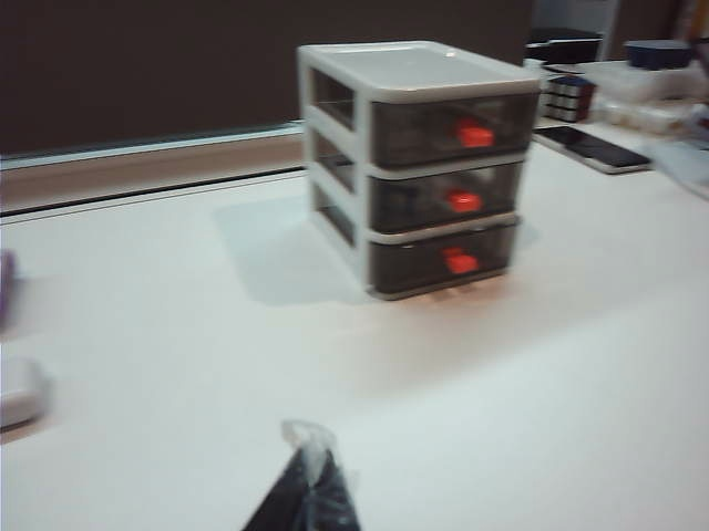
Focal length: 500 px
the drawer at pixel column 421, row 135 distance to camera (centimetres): 33
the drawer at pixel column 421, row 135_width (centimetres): 4
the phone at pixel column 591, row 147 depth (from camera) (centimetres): 69
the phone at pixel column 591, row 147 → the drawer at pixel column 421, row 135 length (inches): 18
